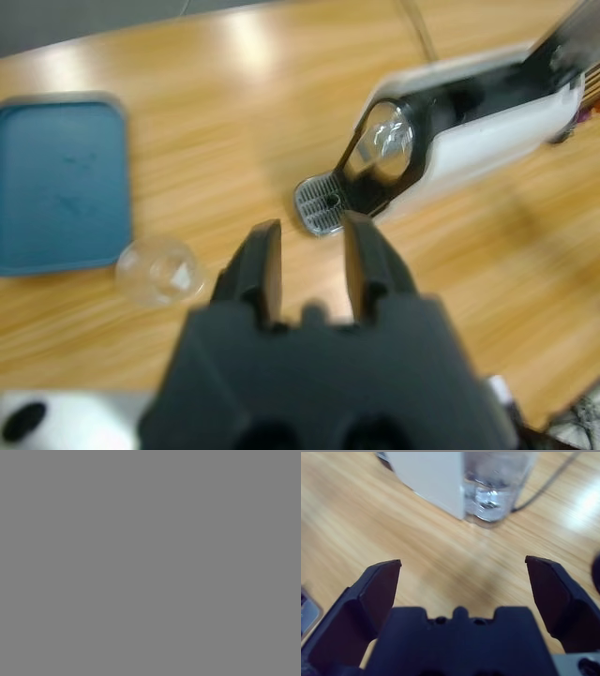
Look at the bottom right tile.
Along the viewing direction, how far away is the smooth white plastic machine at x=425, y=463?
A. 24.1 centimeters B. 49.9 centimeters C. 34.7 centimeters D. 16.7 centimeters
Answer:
A
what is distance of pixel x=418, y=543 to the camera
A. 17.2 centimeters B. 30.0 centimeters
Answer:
B
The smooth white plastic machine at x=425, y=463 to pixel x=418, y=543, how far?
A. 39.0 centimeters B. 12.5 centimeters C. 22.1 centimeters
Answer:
B
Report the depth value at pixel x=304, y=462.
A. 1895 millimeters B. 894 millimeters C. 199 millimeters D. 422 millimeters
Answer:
D
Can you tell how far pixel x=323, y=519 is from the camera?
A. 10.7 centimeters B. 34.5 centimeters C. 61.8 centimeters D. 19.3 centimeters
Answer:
B
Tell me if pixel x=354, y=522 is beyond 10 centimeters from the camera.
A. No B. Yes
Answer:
B
